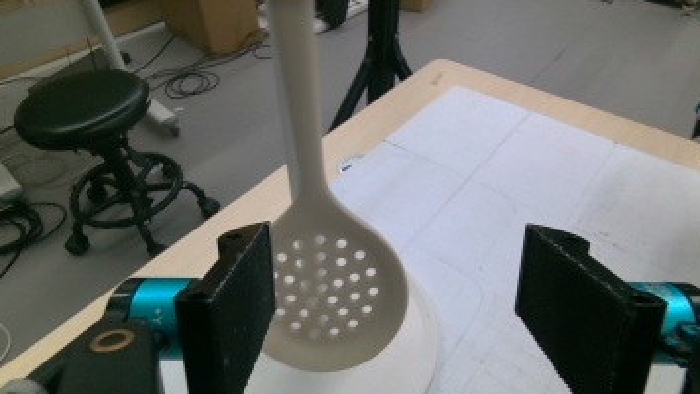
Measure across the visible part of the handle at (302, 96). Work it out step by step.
Actual size ≈ 1.8 cm
Opposite edges: (279, 99), (316, 95)
Apparent size = √((316 − 279)² + (99 − 95)²) = 37 px
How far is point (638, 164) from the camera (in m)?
0.55
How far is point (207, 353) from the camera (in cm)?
7.3
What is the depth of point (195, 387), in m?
0.07
